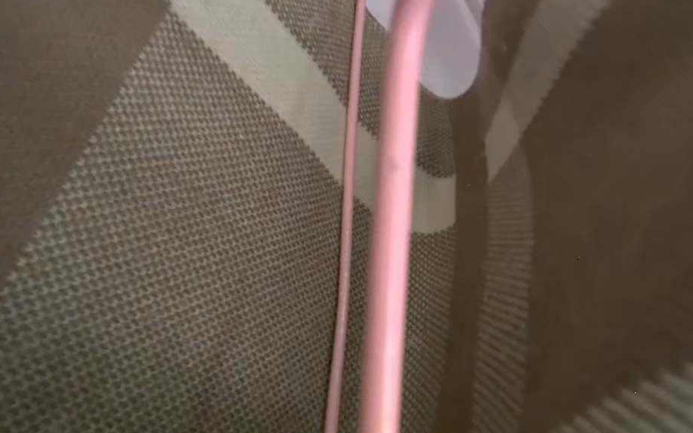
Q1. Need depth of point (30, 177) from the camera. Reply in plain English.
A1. 10.4 centimeters, roughly.

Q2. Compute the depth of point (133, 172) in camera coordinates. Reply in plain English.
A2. Point (133, 172) sits about 12.2 centimeters away.

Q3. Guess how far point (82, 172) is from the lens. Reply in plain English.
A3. Looks like 11.2 centimeters.

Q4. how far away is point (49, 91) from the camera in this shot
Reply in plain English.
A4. Approximately 11.1 centimeters.

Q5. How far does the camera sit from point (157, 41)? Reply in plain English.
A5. The camera is 13.6 centimeters from point (157, 41).

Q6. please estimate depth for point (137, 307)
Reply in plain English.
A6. Around 11.5 centimeters.

